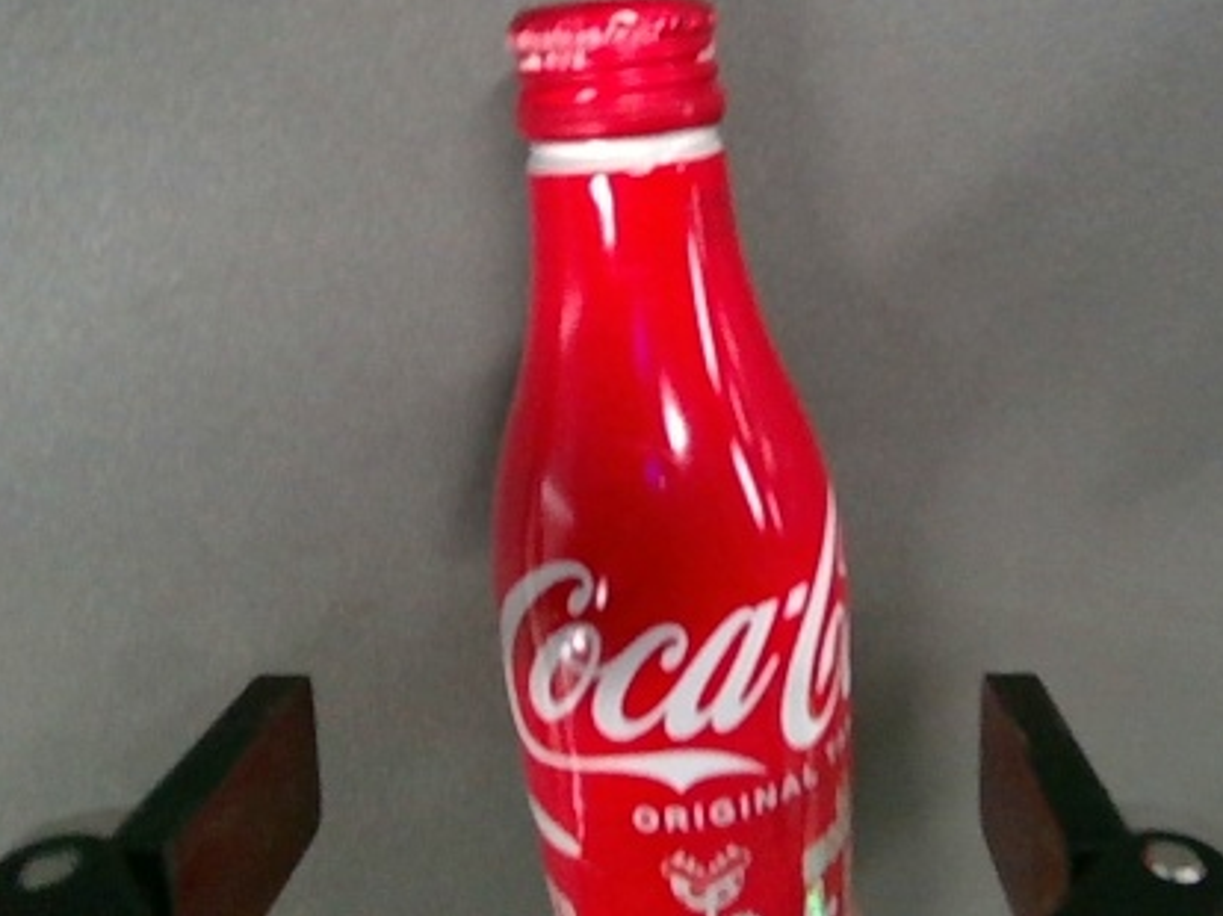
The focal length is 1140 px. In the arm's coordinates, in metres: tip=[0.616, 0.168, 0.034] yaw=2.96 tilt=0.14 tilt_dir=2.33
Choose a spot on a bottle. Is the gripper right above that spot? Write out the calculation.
Bottle: at (672, 556)
Where the gripper would land: (636, 696)
Gap right in the image: about 0.005 m
Gap up in the image: about 0.022 m
Image right, in the arm's axes = (cos(yaw), sin(yaw)) = (cos(2.96), sin(2.96)) = (-0.984, 0.181)
Image up, in the arm's axes = (-sin(yaw), cos(yaw)) = (-0.181, -0.984)
Move = gap right * image right + gap up * image up = 0.005 * (-0.984, 0.181) + 0.022 * (-0.181, -0.984) = (-0.009, -0.021) m
Goal = tip + move = (0.616, 0.168) + (-0.009, -0.021) = (0.607, 0.147) m
Distance to move = sqrt((-0.009)^2 + (-0.021)^2) = 0.023 m
Lined up (within 0.02 m)? 0.023 >= 0.02, so no
